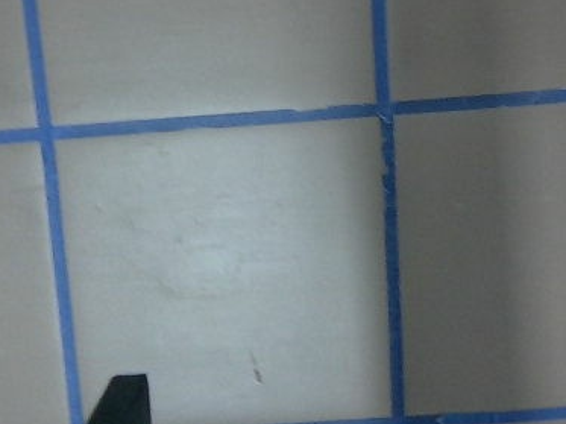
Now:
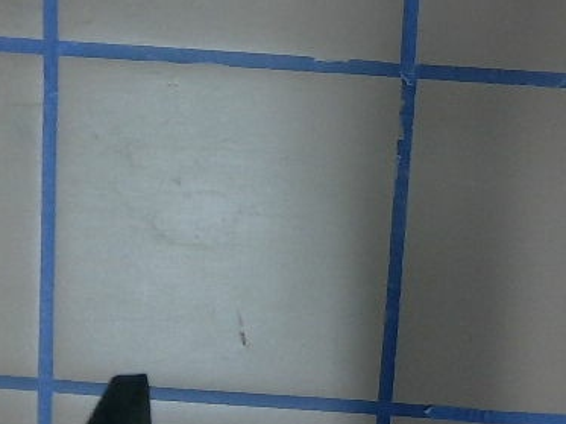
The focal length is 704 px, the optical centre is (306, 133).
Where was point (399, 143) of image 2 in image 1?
[384, 177]
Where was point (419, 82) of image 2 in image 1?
[396, 119]
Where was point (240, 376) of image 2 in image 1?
[264, 411]
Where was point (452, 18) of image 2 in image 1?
[418, 55]
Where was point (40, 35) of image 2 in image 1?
[35, 124]
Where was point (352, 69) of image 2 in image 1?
[330, 114]
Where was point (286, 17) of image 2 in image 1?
[260, 75]
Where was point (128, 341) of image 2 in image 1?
[155, 392]
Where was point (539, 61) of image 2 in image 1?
[505, 84]
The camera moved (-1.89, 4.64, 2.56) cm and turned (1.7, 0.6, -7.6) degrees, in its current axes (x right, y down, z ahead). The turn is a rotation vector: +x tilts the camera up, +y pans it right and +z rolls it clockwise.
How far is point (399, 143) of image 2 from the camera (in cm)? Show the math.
Match in image 1: (384, 177)
Lens distortion: small
Corrected for the turn = (384, 177) rotated by (-1.7, -0.6, 7.6) degrees = (369, 207)
Disparity in y = 207 - 143 = 64 px
Pixels from centre = 207 - 133 = 74 px
Depth = (focal length * move down - pixels from centre * move ahead) / disparity = (704 * 4.64 - 74 * 2.56) / 64 = (3266.56 - 189.44) / 64 = 3077.12 / 64 = 48.1 cm
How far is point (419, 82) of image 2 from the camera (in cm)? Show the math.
Match in image 1: (396, 119)
Lens distortion: small
Corrected for the turn = (396, 119) rotated by (-1.7, -0.6, 7.6) degrees = (388, 151)
Disparity in y = 151 - 82 = 69 px
Pixels from centre = 151 - 133 = 18 px
Depth = (focal length * move down - pixels from centre * move ahead) / disparity = (704 * 4.64 - 18 * 2.56) / 69 = (3266.56 - 46.08) / 69 = 3220.48 / 69 = 46.7 cm
